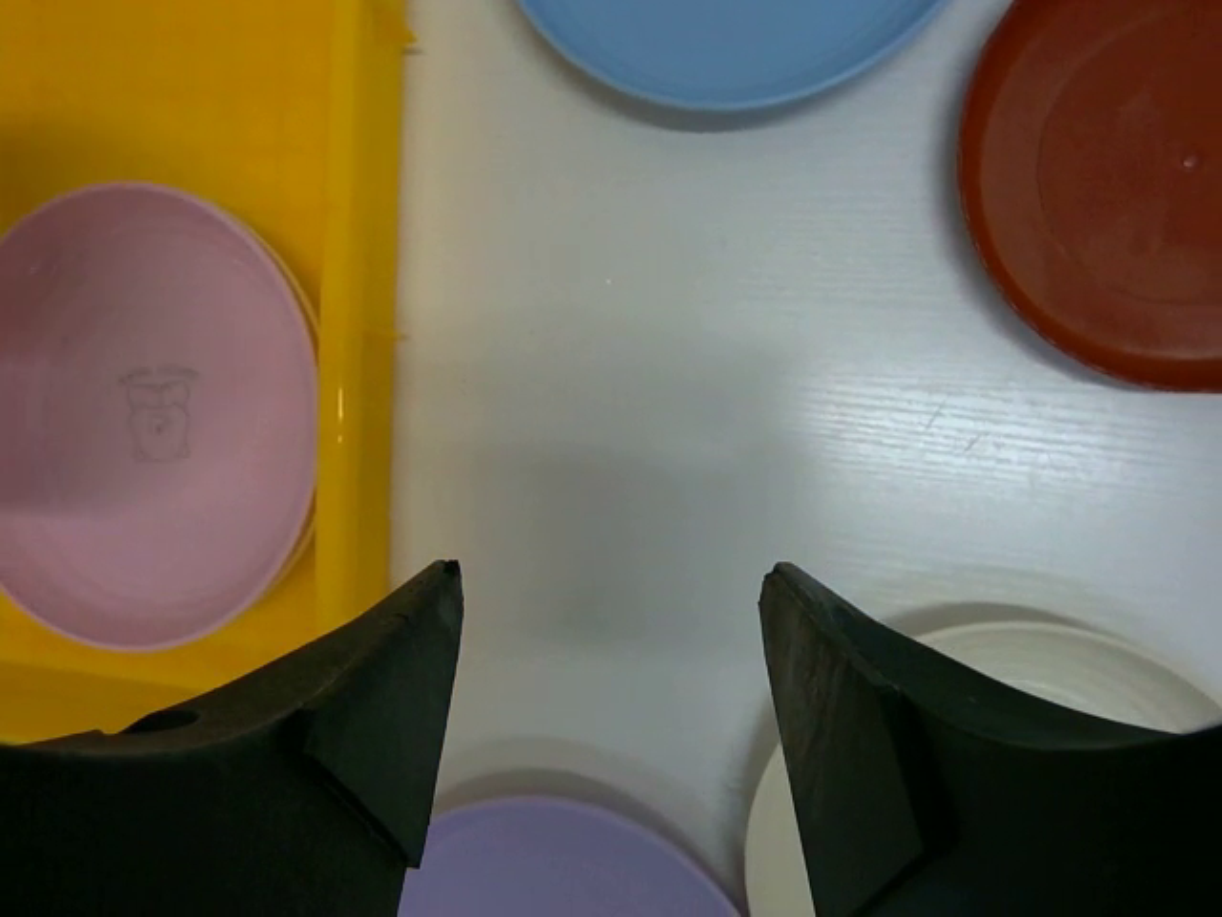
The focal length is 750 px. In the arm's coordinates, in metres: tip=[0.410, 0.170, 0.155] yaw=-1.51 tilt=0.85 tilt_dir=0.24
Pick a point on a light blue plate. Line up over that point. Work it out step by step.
Light blue plate: pixel (697, 56)
Going straight down, the gripper lands at: (696, 510)
Gap right in the image ≈ 0.003 m
Gap up in the image ≈ 0.180 m
Image right, in the arm's axes = (cos(yaw), sin(yaw)) = (cos(-1.51), sin(-1.51)) = (0.061, -0.998)
Image up, in the arm's axes = (-sin(yaw), cos(yaw)) = (0.998, 0.061)
Move = gap right · image right + gap up · image up = 0.003 · (0.061, -0.998) + 0.180 · (0.998, 0.061) = (0.180, 0.008) m
Target = tip + move = (0.410, 0.170) + (0.180, 0.008) = (0.590, 0.178) m
Distance to move = √(0.180² + 0.008²) = 0.180 m
Already lined up (within 0.02 m)? 0.180 ≥ 0.02, so no
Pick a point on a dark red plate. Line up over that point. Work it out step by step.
Dark red plate: pixel (1093, 115)
Going straight down, the gripper lands at: (696, 510)
Gap right in the image ≈ 0.147 m
Gap up in the image ≈ 0.146 m
Image right, in the arm's axes = (cos(yaw), sin(yaw)) = (cos(-1.51), sin(-1.51)) = (0.061, -0.998)
Image up, in the arm's axes = (-sin(yaw), cos(yaw)) = (0.998, 0.061)
Move = gap right · image right + gap up · image up = 0.147 · (0.061, -0.998) + 0.146 · (0.998, 0.061) = (0.155, -0.138) m
Target = tip + move = (0.410, 0.170) + (0.155, -0.138) = (0.565, 0.032) m
Distance to move = √(0.155² + (-0.138)²) = 0.208 m
Already lined up (within 0.02 m)? 0.208 ≥ 0.02, so no
